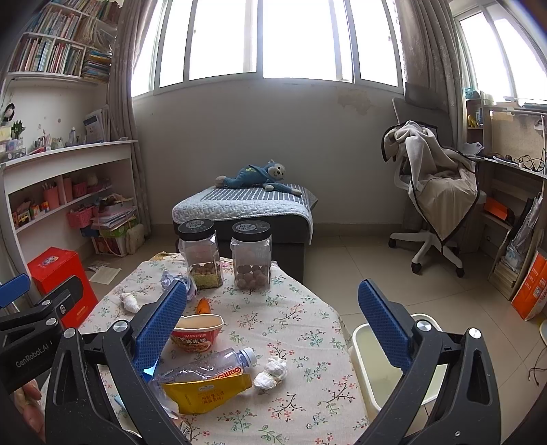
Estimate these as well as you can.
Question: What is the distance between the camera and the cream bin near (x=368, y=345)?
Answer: Approximately 383 millimetres.

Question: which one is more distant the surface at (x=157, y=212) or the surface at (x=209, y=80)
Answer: Farther: the surface at (x=157, y=212)

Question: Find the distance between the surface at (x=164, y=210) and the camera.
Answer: The camera is 1408 millimetres from the surface at (x=164, y=210).

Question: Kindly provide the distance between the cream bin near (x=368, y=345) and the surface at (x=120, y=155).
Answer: Looks like 1537 millimetres.

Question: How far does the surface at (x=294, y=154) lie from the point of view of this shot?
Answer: It's about 1274 millimetres away.

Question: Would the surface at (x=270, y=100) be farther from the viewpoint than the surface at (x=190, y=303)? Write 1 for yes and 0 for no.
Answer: 1

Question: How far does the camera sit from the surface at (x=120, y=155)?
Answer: I'd estimate 1036 millimetres.

